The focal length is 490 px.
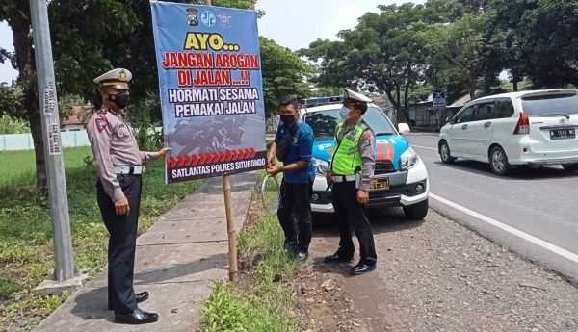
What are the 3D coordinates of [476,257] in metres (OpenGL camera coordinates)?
(1.94, -0.95, -5.04)

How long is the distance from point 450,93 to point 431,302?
134 feet

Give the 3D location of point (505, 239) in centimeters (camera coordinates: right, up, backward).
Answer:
(247, -84, -556)

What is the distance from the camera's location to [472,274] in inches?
180

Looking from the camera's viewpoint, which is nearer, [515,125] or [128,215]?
[128,215]

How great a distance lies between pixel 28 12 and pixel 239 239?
625 centimetres

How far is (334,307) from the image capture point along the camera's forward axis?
4.09m

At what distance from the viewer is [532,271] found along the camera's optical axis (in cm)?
454

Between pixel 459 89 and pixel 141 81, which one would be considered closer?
pixel 141 81

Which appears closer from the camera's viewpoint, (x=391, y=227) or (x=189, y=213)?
(x=391, y=227)

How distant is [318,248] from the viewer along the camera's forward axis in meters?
5.77

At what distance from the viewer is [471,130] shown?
11305mm

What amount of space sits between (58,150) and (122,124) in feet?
4.26

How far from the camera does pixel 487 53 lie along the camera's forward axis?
2853 centimetres

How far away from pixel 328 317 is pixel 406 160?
293cm

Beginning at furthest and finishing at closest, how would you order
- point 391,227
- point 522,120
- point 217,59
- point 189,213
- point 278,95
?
point 278,95 > point 522,120 > point 189,213 > point 391,227 > point 217,59

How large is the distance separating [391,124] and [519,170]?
4.74 meters

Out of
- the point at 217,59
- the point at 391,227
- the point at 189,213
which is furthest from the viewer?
the point at 189,213

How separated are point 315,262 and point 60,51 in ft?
19.6

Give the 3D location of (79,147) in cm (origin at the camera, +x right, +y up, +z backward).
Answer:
(-1787, 156, -4144)

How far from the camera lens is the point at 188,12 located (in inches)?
160

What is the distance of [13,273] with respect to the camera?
502 cm

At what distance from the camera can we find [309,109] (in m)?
7.60
